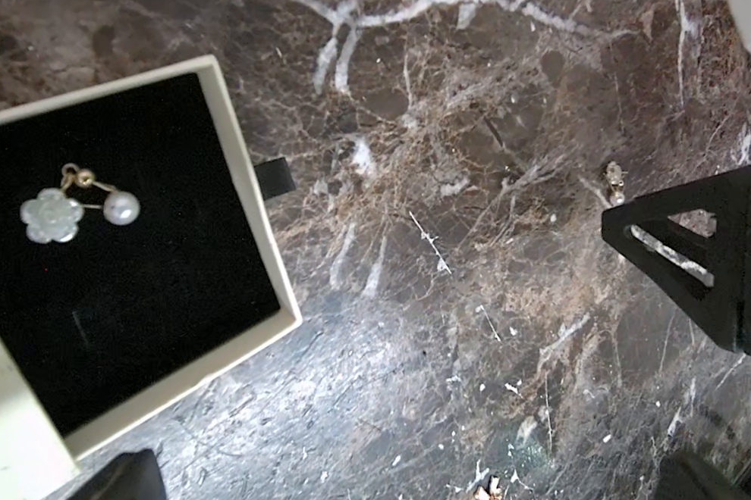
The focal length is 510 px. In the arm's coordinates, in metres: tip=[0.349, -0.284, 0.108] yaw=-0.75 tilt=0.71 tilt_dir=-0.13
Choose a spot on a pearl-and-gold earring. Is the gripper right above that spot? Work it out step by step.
Pearl-and-gold earring: pixel (615, 178)
Where the gripper would land: (242, 332)
Error right in the image ≈ 0.210 m
Error up in the image ≈ 0.043 m
Image right, in the arm's axes = (cos(yaw), sin(yaw)) = (cos(-0.75), sin(-0.75)) = (0.732, -0.682)
Image up, in the arm's axes = (-sin(yaw), cos(yaw)) = (0.682, 0.732)
Move = error right × image right + error up × image up = 0.210 × (0.732, -0.682) + 0.043 × (0.682, 0.732) = (0.183, -0.112) m
Goal = tip + move = (0.349, -0.284) + (0.183, -0.112) = (0.532, -0.396) m
Length of the move = √(0.183² + (-0.112)²) = 0.215 m
Lined up (within 0.02 m)? 0.215 ≥ 0.02, so no
